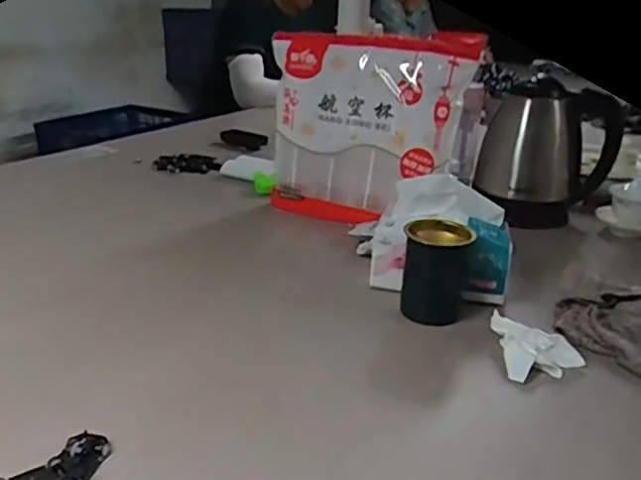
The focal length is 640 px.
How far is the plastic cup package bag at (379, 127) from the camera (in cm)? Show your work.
Opposite edges: (272, 43), (486, 43)
Actual size ≈ 32.8 cm
Size in the image = 486 - 272 = 214 px
Distance = focal length * actual size / size in the image = 640 * 32.8 / 214 = 98.1 cm
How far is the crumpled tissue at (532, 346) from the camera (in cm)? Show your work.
Opposite edges: (490, 325), (585, 363)
Actual size ≈ 10.3 cm
Size in the image = sqrt((585 - 490)^2 + (363 - 325)^2) = 102 px
Distance = focal length * actual size / size in the image = 640 * 10.3 / 102 = 64.6 cm
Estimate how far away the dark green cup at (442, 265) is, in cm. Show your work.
Opposite edges: (436, 218), (436, 325)
Actual size ≈ 12.0 cm
Size in the image = 325 - 218 = 107 px
Distance = focal length * actual size / size in the image = 640 * 12.0 / 107 = 71.8 cm
